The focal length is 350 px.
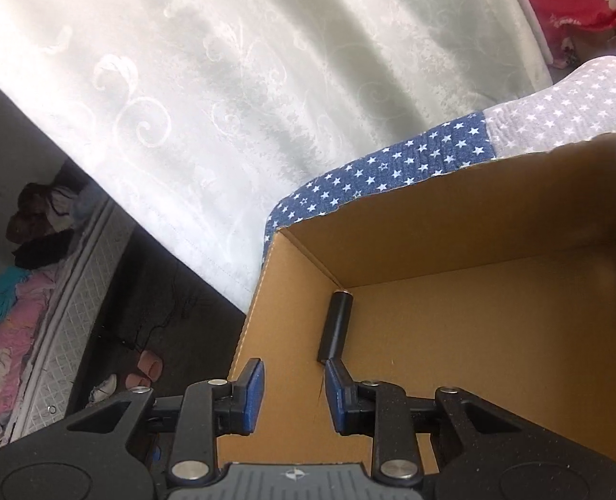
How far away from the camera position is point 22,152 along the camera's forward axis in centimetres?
186.5

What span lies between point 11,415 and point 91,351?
0.562 meters

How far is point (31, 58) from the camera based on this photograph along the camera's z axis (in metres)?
0.280

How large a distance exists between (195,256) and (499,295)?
341 millimetres

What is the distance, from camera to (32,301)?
1.589 meters

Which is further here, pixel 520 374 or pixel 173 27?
pixel 173 27

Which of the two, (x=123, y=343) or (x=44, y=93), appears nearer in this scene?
(x=44, y=93)

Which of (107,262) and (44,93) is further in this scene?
(107,262)

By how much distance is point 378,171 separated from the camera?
0.451 meters

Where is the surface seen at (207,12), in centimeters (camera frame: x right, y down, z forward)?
(-14.1, -35.5, 42.7)

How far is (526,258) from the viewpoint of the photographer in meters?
0.260

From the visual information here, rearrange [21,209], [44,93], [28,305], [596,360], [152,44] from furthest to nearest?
[21,209] → [28,305] → [152,44] → [44,93] → [596,360]

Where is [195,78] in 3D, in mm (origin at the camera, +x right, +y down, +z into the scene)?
(-157, -248, 451)

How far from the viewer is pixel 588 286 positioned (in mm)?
213

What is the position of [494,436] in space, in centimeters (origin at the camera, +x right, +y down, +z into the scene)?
(3.9, 3.7, 5.8)

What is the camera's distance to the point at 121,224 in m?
1.869

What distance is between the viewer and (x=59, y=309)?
1.441 meters

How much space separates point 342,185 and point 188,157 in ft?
0.699

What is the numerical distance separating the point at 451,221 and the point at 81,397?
1953 millimetres

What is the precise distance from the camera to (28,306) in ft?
5.161

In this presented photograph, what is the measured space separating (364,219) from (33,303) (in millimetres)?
2085

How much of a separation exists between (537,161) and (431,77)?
79.8 cm

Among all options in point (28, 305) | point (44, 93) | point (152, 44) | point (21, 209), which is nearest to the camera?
point (44, 93)
